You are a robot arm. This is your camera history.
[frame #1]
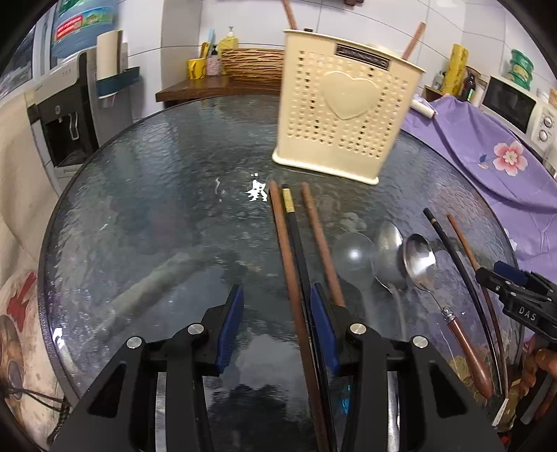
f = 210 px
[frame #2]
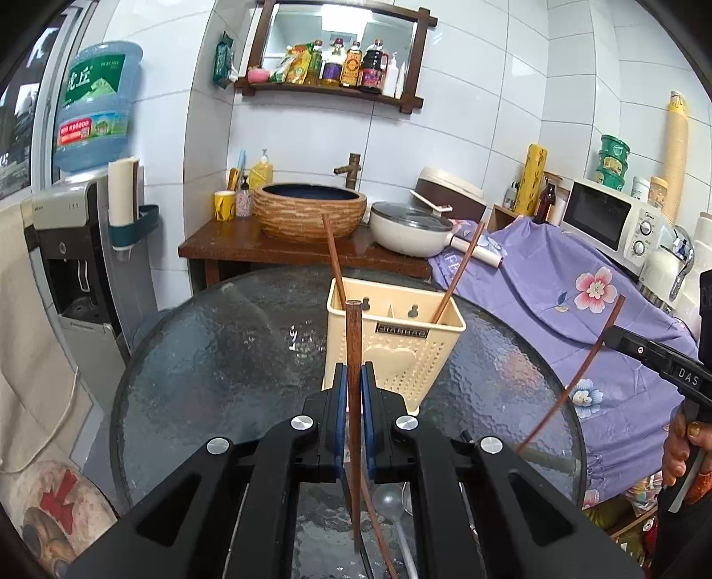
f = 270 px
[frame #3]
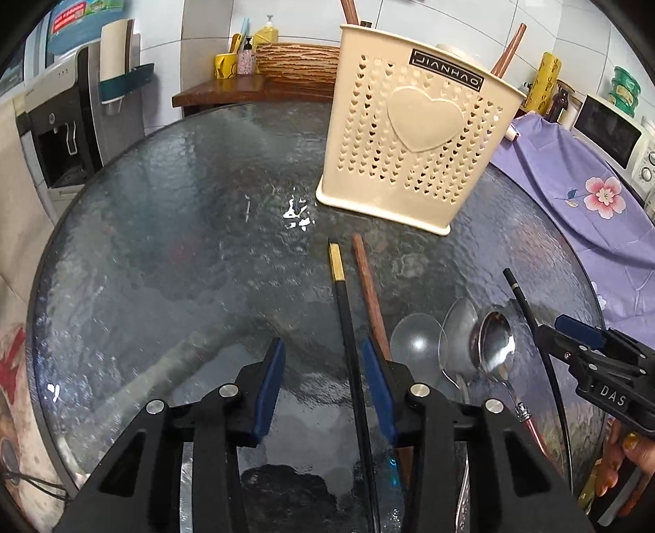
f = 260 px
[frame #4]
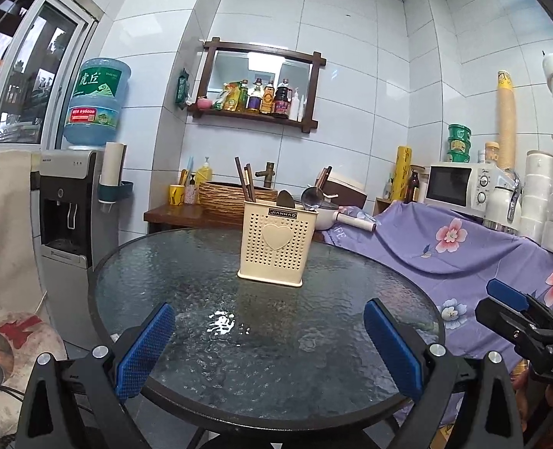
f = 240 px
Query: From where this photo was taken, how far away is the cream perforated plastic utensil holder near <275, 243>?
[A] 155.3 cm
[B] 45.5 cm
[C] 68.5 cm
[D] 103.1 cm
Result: B
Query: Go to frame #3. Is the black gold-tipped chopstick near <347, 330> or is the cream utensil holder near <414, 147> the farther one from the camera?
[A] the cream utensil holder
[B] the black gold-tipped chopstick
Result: A
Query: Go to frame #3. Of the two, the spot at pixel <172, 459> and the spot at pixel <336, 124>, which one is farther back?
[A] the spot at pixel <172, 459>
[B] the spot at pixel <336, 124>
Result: B
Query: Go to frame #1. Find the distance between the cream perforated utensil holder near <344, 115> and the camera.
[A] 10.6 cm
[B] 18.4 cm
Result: B
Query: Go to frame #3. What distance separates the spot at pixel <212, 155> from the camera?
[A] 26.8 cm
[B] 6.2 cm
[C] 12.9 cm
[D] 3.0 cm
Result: A
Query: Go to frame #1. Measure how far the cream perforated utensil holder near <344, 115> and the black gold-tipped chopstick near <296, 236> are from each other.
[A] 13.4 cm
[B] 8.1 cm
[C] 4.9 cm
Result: A
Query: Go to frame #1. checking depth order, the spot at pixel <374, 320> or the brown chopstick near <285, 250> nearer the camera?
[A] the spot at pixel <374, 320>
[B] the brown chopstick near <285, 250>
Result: A
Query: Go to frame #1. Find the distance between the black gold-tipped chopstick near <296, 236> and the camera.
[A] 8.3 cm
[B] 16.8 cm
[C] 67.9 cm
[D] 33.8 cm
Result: B
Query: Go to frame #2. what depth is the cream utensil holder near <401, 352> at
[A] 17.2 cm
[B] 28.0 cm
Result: B
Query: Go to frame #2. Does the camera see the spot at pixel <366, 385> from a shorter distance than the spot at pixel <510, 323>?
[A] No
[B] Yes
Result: B
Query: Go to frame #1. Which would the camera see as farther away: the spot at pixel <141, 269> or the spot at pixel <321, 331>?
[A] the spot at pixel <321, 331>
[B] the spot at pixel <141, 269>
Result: B
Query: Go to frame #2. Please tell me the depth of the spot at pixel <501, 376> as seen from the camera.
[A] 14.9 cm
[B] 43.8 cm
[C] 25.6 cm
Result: B
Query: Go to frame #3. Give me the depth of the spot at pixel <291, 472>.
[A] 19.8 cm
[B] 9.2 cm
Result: B
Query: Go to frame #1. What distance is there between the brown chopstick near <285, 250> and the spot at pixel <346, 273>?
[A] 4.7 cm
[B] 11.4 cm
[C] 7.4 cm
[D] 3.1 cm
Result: A
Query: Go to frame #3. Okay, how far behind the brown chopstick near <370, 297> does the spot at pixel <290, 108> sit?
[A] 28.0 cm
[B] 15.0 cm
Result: A
